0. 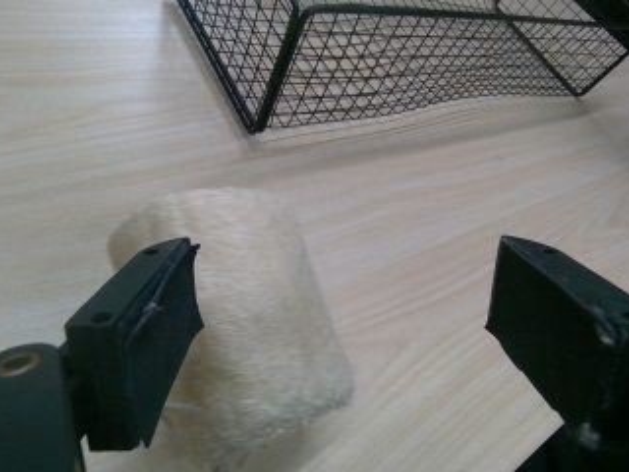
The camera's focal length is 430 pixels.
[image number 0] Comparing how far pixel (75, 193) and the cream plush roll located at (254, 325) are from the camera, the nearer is the cream plush roll located at (254, 325).
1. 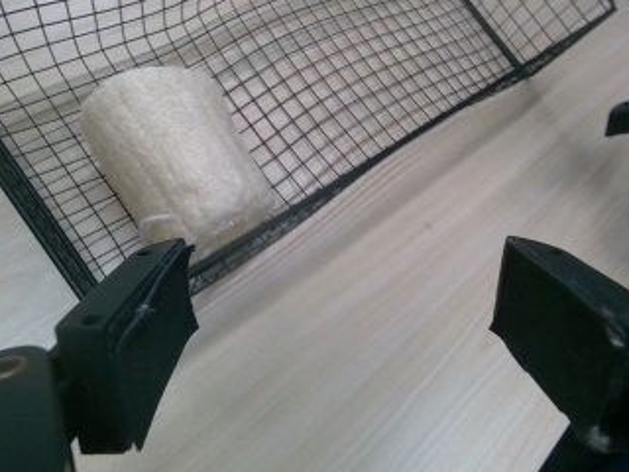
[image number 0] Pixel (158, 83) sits 23 cm from the camera.
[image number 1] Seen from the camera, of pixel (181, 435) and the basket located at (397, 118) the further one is the basket located at (397, 118).
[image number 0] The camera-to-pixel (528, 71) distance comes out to 41 cm.
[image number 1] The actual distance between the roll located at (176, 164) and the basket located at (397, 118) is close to 18 cm.
